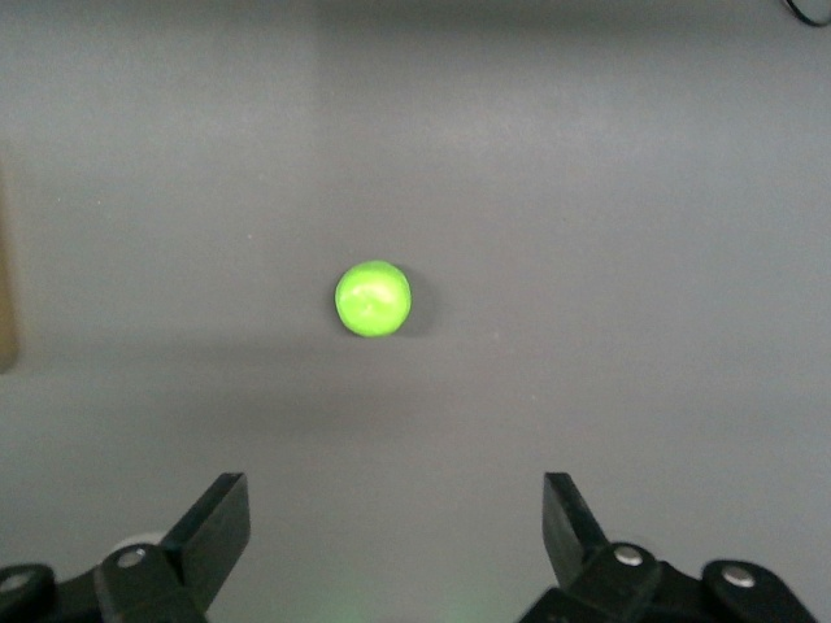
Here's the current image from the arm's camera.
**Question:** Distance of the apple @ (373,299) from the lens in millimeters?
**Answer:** 490 mm

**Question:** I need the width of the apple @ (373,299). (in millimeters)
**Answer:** 77 mm

